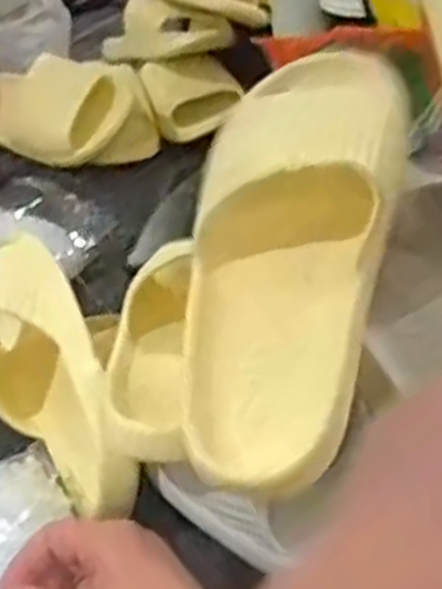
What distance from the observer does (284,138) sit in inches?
19.36

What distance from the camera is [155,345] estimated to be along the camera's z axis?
1.875ft

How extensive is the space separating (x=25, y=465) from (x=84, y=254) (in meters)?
0.27

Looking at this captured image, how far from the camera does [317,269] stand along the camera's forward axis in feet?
1.51

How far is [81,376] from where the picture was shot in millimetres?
552

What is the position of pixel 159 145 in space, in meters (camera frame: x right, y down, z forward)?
(-0.067, -0.161, 0.992)

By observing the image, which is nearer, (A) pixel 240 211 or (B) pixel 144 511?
(A) pixel 240 211

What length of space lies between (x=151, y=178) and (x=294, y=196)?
1.767ft

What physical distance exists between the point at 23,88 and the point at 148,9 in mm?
166

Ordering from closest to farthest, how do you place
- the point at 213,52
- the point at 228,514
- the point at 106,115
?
the point at 228,514
the point at 106,115
the point at 213,52

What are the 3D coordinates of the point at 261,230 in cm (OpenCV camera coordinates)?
(2.1, -3.3, 46.9)

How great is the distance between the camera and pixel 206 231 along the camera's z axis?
0.47 metres

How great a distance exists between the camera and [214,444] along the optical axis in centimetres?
43.6

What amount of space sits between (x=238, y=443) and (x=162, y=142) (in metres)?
0.61

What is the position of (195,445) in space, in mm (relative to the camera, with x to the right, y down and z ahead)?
(-13, 75, 432)

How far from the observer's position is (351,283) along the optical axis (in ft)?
1.46

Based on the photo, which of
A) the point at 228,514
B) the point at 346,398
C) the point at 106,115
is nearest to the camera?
the point at 346,398

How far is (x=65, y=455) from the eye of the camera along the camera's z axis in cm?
58.7

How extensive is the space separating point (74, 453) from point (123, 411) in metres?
0.12

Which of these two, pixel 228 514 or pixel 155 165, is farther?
pixel 155 165

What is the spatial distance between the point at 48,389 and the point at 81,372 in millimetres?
96

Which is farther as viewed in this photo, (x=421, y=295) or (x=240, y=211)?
(x=421, y=295)

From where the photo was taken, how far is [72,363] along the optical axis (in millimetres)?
561
